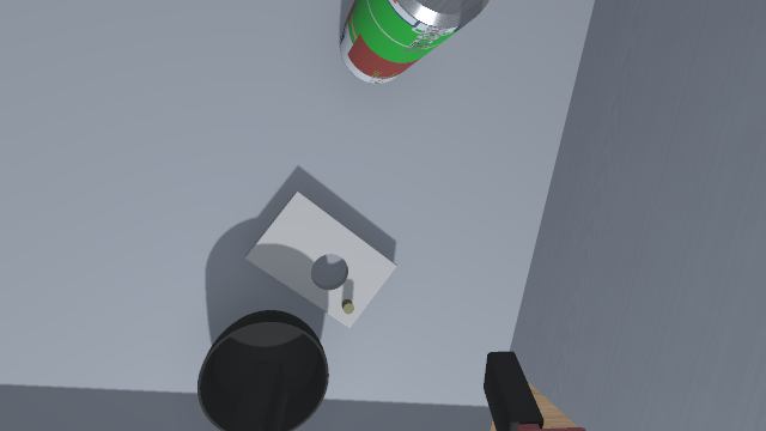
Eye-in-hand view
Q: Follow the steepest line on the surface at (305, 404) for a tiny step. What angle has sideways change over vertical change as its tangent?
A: Around 6°
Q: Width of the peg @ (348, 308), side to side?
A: Around 0.8 centimeters
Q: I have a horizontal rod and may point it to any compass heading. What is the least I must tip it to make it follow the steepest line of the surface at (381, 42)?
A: Around 90°
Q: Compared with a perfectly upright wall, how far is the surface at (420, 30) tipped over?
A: Around 0°
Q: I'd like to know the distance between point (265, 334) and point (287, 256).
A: Around 6.3 centimeters
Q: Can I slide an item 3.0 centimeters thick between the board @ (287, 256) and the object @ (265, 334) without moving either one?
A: No
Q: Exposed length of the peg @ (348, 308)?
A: Around 0.9 centimeters
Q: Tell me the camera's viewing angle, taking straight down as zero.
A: Around 16°
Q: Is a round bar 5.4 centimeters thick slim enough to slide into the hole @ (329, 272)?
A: No
